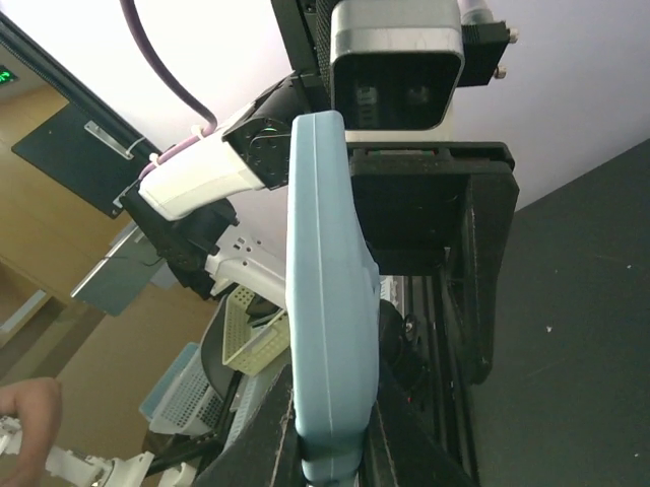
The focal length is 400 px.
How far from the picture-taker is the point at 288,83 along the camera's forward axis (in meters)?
0.292

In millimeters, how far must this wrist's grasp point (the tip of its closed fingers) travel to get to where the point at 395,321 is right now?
433

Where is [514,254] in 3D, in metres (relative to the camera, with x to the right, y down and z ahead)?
(0.294, 0.014, 0.601)

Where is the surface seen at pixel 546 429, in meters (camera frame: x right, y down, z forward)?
(0.230, 0.189, 0.401)

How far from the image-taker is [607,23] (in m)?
0.520

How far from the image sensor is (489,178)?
0.533ft

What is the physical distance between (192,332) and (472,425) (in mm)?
3073

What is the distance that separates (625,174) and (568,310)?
0.233m

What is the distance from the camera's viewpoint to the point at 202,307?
3.405 metres

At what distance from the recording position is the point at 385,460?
6.0 cm

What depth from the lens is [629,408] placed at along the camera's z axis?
14.28 inches

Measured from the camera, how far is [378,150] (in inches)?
7.18

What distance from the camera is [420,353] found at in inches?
23.01

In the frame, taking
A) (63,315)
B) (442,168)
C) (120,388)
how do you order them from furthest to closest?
(63,315)
(120,388)
(442,168)

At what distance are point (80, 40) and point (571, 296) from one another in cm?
84.0

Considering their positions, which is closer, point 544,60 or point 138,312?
point 544,60

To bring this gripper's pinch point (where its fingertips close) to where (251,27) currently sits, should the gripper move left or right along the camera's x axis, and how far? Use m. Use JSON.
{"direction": "left", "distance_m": 0.108}

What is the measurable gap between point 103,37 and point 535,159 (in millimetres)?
740

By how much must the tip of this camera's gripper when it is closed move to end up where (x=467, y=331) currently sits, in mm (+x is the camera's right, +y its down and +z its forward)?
(52, -1, 53)

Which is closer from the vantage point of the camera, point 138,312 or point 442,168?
point 442,168

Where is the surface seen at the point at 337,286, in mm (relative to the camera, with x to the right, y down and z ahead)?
(3, 7, 70)

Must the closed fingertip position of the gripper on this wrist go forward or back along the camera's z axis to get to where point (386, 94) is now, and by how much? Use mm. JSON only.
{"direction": "forward", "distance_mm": 50}

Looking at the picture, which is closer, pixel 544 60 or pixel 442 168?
pixel 442 168

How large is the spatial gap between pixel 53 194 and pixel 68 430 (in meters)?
1.941

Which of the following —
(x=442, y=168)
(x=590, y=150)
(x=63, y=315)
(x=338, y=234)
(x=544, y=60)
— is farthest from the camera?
(x=63, y=315)

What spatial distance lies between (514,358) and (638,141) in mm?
400

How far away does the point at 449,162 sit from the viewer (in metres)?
0.171
